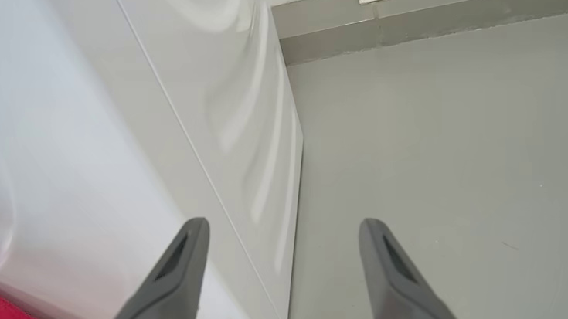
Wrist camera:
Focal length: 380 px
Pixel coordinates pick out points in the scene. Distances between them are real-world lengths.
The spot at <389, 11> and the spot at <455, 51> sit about 7 inches from each other.
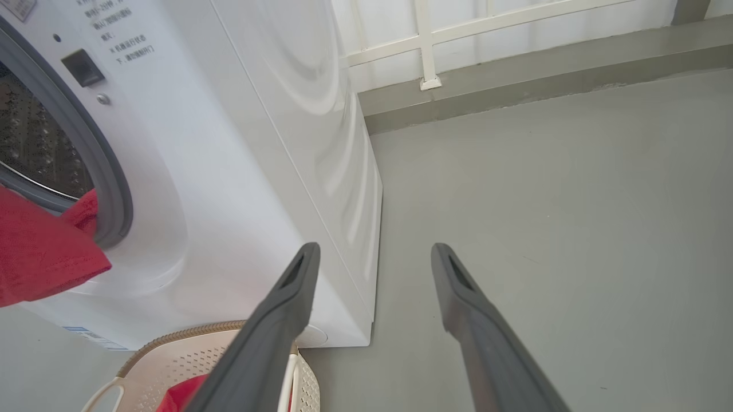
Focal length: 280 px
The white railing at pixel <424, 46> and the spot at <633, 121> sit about 24 inches from each other.
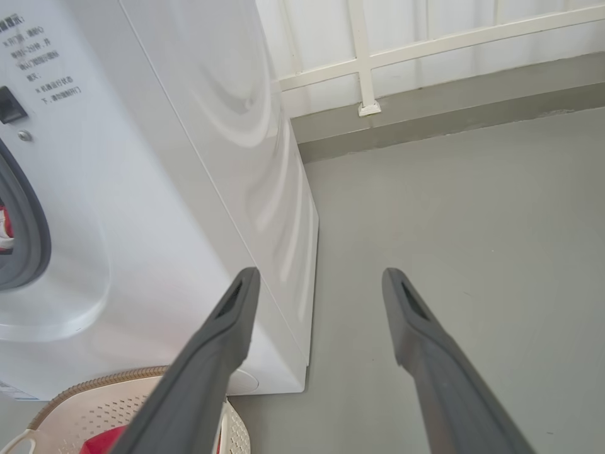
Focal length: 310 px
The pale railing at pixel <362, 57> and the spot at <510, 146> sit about 19 inches from each other.
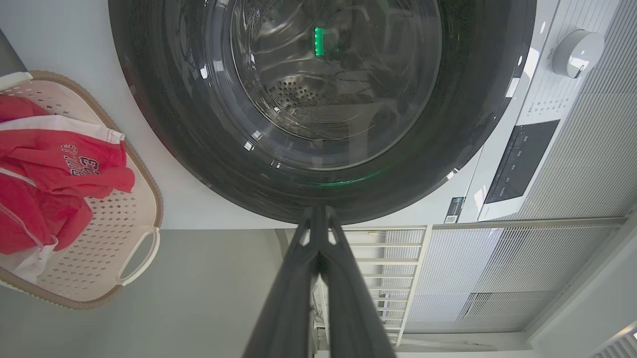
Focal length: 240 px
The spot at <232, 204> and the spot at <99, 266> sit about 9 inches from each other.
